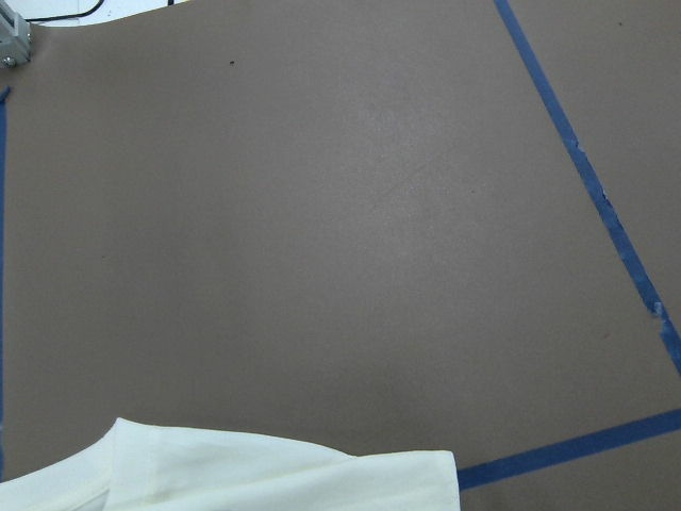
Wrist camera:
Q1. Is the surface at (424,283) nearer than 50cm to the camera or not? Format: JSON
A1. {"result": true}

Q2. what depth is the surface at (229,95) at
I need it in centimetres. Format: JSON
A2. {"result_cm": 37.2}

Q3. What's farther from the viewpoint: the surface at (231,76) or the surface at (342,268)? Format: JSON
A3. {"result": "surface at (231,76)"}

